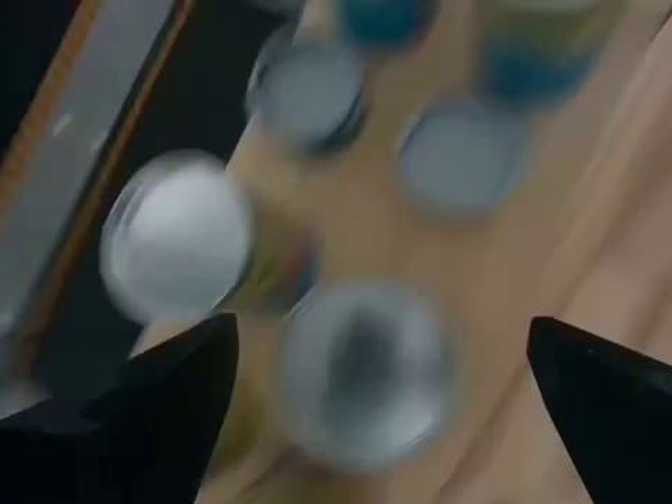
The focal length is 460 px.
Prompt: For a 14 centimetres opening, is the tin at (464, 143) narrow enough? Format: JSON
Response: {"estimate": true}

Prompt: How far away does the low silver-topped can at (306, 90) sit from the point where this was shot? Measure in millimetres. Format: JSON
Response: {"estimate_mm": 254}

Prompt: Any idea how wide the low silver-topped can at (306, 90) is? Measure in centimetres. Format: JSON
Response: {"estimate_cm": 6.5}

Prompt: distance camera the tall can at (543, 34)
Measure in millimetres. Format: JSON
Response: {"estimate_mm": 197}

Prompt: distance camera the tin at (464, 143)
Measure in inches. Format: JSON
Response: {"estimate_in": 8.9}

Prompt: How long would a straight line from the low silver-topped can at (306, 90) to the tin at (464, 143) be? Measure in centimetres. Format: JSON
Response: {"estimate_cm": 9.2}

